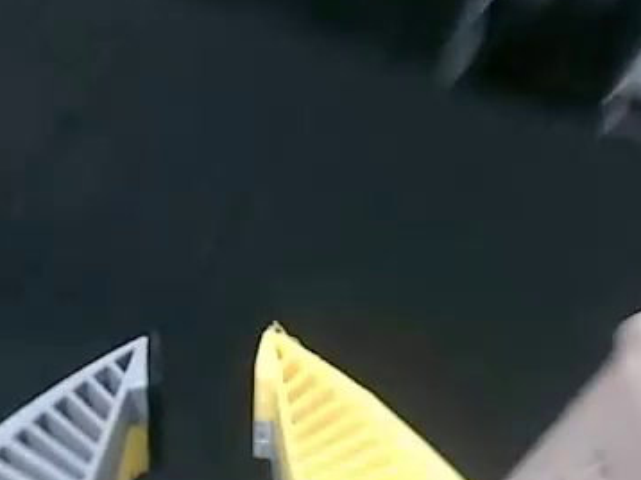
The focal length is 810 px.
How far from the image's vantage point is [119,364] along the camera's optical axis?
0.381ft

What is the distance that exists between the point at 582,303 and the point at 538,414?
67 millimetres

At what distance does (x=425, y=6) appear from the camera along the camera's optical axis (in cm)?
76.8

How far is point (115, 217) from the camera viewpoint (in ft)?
1.140

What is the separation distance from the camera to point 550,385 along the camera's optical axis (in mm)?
359

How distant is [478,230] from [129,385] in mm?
310

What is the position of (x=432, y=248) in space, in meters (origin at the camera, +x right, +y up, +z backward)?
(0.051, -0.004, -0.386)

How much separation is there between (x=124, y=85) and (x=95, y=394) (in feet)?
1.042

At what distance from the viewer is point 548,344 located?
37.1 centimetres

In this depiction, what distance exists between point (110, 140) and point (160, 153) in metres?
0.025

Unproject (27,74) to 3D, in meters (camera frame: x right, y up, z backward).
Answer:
(-0.145, 0.083, -0.389)

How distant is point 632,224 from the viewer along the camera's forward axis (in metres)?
0.433

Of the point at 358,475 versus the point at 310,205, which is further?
the point at 310,205

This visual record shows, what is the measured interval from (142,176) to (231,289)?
2.79 inches

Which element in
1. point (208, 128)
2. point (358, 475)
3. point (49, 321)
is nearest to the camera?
point (358, 475)

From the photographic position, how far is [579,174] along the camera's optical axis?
44.8 cm

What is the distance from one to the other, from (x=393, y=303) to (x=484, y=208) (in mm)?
82

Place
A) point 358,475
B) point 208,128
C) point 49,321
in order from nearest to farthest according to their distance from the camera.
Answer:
1. point 358,475
2. point 49,321
3. point 208,128

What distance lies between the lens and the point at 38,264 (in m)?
0.322

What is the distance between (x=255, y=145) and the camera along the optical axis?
39.9cm

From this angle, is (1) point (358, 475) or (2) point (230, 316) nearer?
(1) point (358, 475)

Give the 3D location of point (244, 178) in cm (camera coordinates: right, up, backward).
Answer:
(-3.6, 2.9, -38.3)

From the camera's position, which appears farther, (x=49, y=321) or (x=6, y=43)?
(x=6, y=43)
